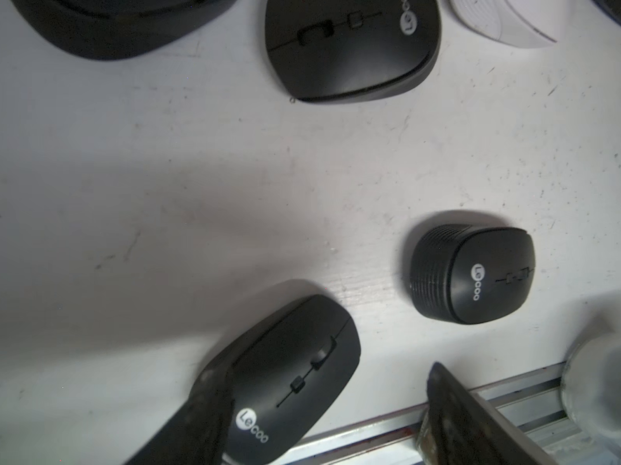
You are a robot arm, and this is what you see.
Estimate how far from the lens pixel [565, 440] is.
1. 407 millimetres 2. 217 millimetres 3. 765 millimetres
2
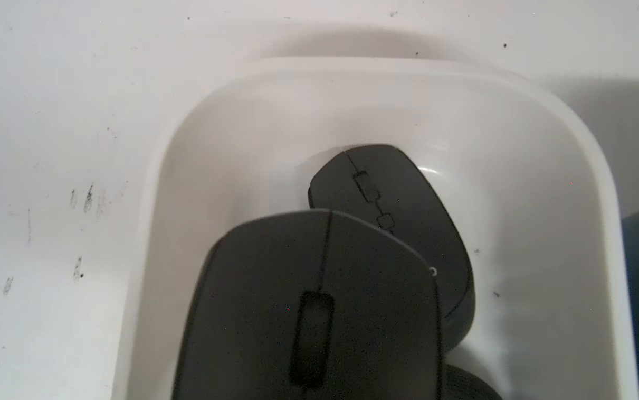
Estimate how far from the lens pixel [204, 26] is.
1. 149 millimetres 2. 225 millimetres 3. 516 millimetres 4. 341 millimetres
2
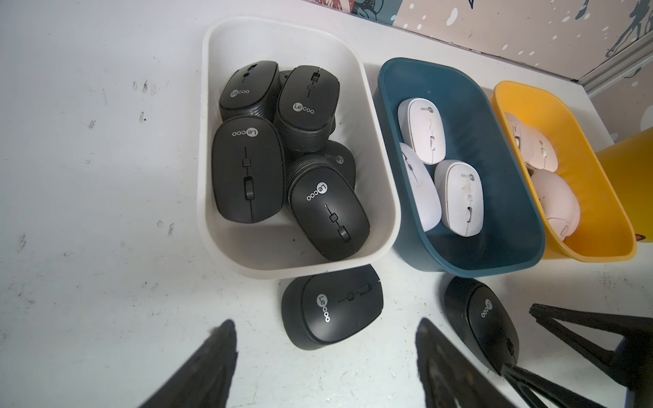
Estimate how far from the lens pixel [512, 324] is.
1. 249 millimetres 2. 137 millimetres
1
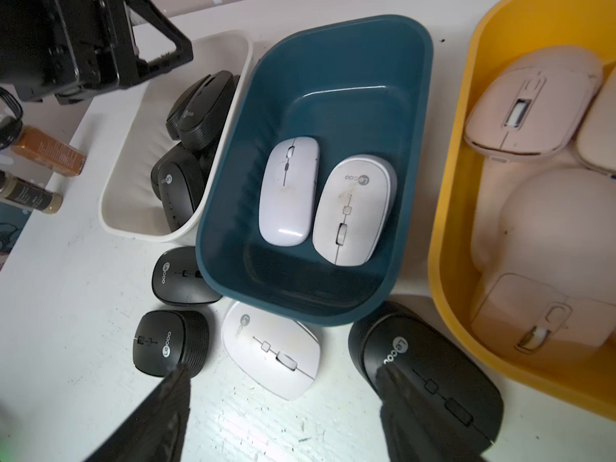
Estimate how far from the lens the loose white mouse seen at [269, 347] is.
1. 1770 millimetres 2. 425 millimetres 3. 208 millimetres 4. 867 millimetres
3
